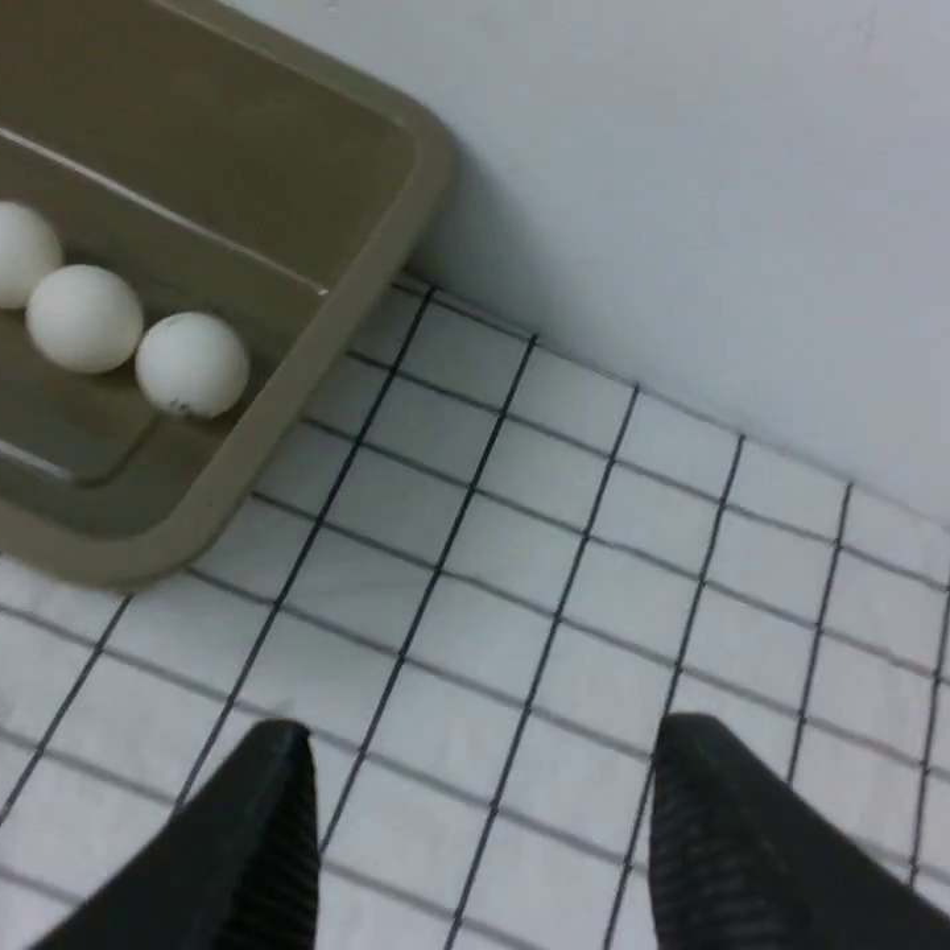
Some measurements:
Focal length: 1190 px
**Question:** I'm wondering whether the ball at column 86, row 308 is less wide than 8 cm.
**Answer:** yep

